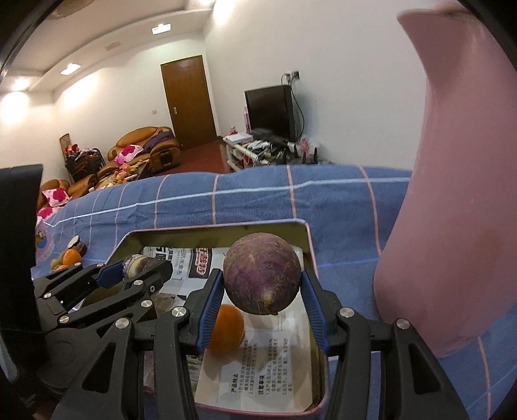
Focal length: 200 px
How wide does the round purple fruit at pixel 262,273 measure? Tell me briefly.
Just about 0.043 meters.
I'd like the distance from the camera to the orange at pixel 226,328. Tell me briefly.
Roughly 0.118 meters from the viewpoint.
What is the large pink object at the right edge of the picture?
It looks like a large pink vase or jug.
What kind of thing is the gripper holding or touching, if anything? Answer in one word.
Fruit
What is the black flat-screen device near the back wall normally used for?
It is normally used for watching shows or viewing things on a screen.
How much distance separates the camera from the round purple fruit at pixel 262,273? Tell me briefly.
0.096 meters from the camera.
